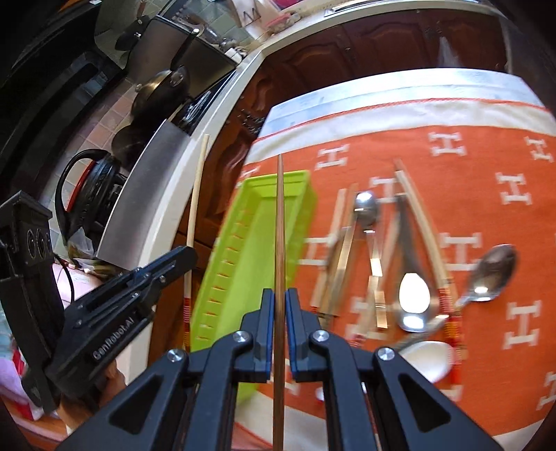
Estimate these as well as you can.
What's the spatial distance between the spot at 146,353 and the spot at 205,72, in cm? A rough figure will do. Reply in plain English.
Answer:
The Euclidean distance from the spot at 146,353 to the spot at 205,72 measures 101cm.
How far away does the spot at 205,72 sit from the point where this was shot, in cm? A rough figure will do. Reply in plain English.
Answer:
Relative to the camera, the spot at 205,72 sits at a depth of 67cm.
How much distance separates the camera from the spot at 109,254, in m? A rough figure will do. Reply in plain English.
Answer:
Along the camera's viewing axis, the spot at 109,254 is 0.30m out.
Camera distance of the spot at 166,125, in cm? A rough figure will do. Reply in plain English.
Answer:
The estimated depth of the spot at 166,125 from the camera is 40cm.
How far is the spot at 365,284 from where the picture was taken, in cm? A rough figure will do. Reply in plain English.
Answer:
From the lens, the spot at 365,284 is about 20cm away.
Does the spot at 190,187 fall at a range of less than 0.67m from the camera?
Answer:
Yep.
